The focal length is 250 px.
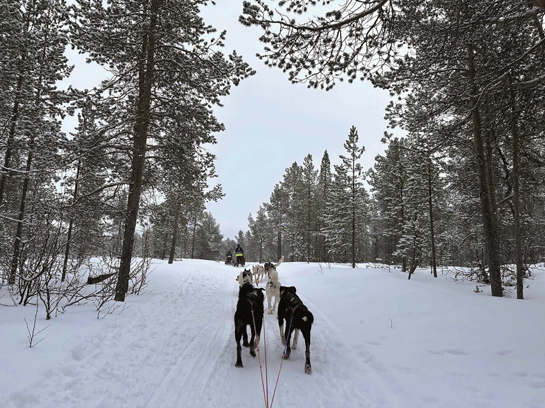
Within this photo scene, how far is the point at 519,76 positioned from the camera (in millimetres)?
6012

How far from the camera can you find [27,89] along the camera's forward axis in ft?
26.4

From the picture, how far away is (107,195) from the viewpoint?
8.53 meters

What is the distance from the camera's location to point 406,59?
5484 mm

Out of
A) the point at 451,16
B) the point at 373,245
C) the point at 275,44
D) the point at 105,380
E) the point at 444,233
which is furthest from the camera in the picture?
the point at 373,245

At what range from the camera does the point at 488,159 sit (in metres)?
8.63

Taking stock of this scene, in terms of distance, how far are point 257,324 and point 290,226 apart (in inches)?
1278

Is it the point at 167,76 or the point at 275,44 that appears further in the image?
the point at 167,76

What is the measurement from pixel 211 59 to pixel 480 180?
9.34 m

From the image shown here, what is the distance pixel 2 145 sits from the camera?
8.69 metres

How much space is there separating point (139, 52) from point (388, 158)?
2428 centimetres

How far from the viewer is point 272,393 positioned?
3.41 m

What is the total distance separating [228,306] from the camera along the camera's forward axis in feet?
26.6

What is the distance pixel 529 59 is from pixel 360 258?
38.9 m

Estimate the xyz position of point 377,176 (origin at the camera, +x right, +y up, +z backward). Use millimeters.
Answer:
(12505, 3332, -29500)

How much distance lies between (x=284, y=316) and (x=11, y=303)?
6424 millimetres

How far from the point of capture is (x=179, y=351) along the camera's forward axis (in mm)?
4586

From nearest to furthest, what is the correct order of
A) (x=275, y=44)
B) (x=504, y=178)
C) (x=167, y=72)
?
(x=275, y=44) → (x=167, y=72) → (x=504, y=178)

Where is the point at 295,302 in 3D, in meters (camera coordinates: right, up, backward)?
(0.44, -1.90, -4.78)

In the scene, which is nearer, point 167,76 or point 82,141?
point 82,141

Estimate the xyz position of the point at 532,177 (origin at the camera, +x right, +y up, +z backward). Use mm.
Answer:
(8918, 920, -8508)

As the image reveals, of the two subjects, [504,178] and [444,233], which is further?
[444,233]

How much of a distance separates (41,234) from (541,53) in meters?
11.0
